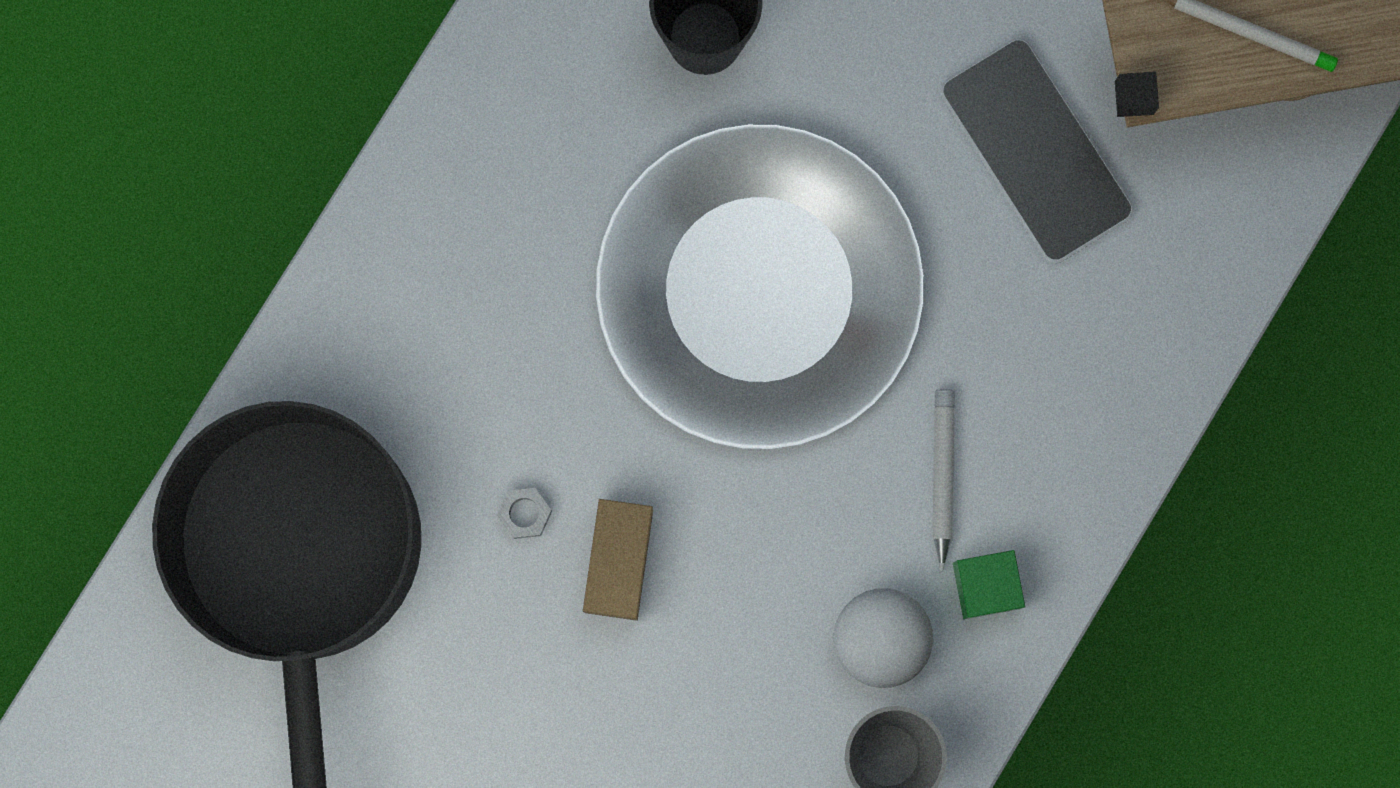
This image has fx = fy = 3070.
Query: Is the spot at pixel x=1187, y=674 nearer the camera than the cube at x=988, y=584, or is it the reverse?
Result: the cube at x=988, y=584
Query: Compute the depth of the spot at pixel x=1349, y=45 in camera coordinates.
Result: 202 centimetres
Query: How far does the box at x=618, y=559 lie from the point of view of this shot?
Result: 204 centimetres
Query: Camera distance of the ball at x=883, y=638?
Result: 202 centimetres
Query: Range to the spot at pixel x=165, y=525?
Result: 202 centimetres
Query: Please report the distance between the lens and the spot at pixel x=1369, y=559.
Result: 278 centimetres
